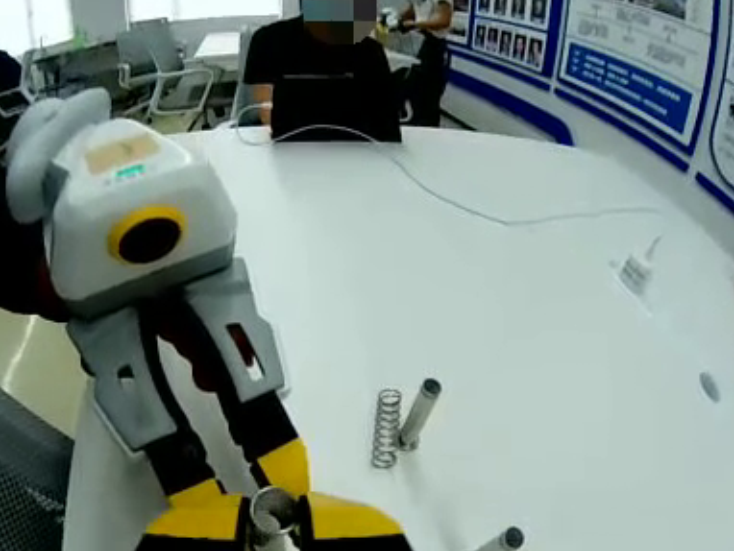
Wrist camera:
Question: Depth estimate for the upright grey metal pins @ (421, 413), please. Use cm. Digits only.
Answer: 21.6

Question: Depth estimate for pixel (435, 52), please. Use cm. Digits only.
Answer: 209.5

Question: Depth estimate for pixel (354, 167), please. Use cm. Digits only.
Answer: 57.9

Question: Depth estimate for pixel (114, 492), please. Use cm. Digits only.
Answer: 17.4

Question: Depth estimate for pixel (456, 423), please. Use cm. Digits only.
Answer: 25.9

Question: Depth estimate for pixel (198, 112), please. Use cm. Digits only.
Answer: 190.1

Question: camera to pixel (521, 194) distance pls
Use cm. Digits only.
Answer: 59.6

